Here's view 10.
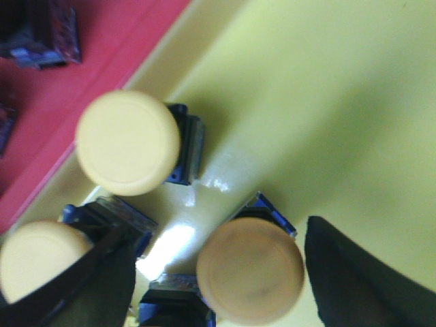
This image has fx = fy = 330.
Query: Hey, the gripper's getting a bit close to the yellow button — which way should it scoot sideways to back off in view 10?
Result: right
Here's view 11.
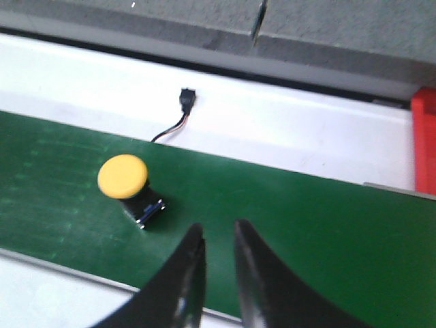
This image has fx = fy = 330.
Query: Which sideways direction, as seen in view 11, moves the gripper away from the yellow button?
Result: right
